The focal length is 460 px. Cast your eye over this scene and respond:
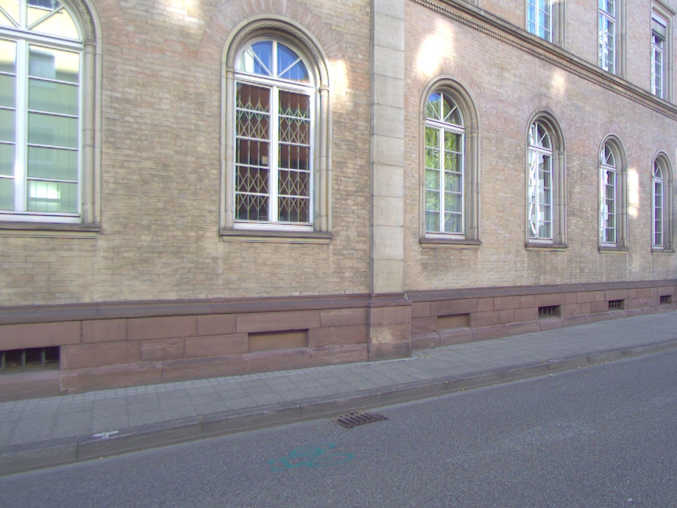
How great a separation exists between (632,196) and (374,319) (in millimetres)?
9580

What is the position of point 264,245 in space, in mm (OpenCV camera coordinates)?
(-991, -117, 6335)

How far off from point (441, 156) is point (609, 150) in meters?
6.15

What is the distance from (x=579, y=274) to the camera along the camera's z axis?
34.9ft

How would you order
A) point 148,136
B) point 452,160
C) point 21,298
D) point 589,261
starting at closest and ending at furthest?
point 21,298 → point 148,136 → point 452,160 → point 589,261

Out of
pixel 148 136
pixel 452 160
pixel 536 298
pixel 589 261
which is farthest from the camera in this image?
pixel 589 261

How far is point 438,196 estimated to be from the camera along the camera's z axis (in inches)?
328

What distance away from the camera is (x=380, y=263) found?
6.95 metres

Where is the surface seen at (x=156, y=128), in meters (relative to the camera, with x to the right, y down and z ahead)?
(-2.18, -1.45, 5.76)

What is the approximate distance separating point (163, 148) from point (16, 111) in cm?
152

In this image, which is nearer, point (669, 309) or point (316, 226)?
point (316, 226)

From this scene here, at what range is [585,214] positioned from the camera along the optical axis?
10.7 metres

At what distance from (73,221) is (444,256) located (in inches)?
221

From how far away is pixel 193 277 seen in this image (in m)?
5.96

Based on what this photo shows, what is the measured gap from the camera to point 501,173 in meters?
9.00

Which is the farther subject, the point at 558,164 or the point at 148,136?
the point at 558,164

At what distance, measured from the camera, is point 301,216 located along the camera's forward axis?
692 centimetres

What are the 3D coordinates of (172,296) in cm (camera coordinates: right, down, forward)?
(-203, 51, 589)

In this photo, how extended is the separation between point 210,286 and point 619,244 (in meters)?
10.8

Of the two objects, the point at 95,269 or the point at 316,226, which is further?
the point at 316,226

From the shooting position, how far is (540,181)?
34.5 feet

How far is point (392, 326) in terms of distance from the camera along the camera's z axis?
703 cm

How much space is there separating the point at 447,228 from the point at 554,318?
11.2 feet
